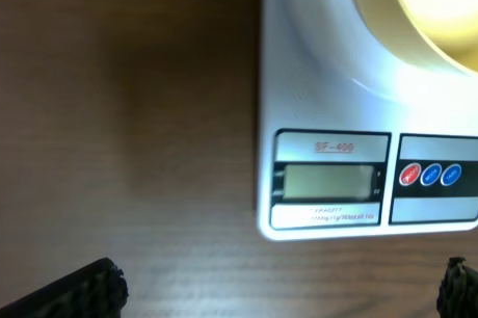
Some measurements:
1. Is the gripper lined up with the scale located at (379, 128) to within 0.9 inches?
A: Yes B: No
B
2. What's the depth to the scale?
A: 4 inches B: 7 inches C: 1 inch D: 3 inches
B
